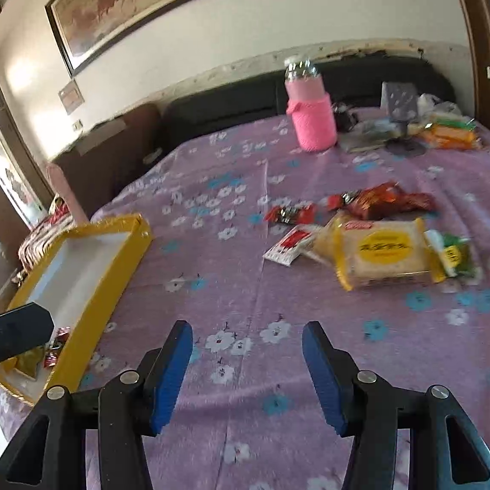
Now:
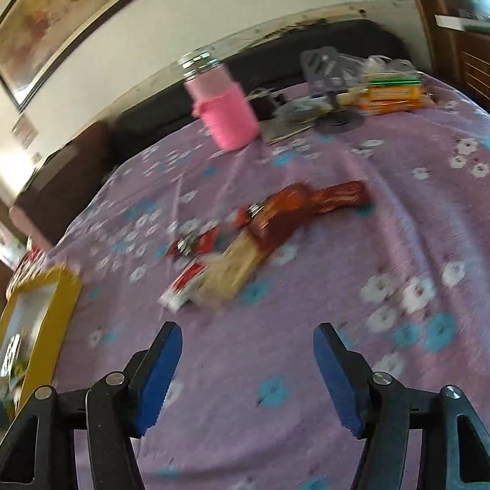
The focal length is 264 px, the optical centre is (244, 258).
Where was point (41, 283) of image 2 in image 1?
[98, 231]
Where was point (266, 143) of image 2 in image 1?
[345, 151]
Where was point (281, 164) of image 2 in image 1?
[363, 170]
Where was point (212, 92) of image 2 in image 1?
[308, 96]
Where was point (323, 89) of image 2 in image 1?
[398, 117]
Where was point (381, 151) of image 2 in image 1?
[442, 176]
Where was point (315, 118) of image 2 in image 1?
[386, 140]
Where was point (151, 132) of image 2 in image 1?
[201, 123]
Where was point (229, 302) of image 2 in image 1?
[335, 264]
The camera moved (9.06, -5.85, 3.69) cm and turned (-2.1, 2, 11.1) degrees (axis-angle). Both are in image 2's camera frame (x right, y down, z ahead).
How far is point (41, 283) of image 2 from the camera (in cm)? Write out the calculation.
Match in image 1: (98, 231)
Lens distortion: too large to triangulate
Estimated depth ≈ 37.7 cm
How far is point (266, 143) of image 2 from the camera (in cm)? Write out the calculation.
Match in image 1: (345, 151)
Lens distortion: too large to triangulate
Estimated depth ≈ 38.4 cm
